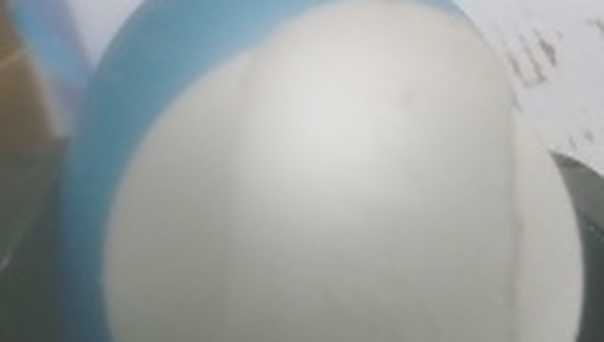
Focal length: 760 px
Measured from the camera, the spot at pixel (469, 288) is 6.8 cm away.
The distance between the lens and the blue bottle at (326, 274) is 6.6 cm.
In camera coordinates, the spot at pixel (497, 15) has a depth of 46.6 cm.
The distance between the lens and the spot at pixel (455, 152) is 6.6 cm.
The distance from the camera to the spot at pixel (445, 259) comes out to 6.7 cm.
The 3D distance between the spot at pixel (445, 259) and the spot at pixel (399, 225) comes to 0.5 cm.
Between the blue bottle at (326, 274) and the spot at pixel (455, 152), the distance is 1.5 cm.
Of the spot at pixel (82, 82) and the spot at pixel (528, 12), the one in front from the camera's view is the spot at pixel (82, 82).
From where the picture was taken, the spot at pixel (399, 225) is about 6.6 cm away.
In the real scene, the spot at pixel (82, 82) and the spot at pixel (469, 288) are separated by 34.6 cm, point to point.
